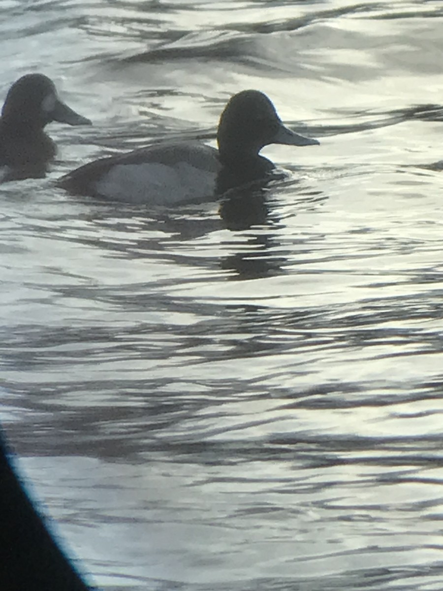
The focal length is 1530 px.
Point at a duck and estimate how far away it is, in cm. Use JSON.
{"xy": [191, 160], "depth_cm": 200.6}
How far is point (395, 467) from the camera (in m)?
1.52
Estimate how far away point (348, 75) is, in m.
1.87
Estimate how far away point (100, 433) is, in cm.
158.6
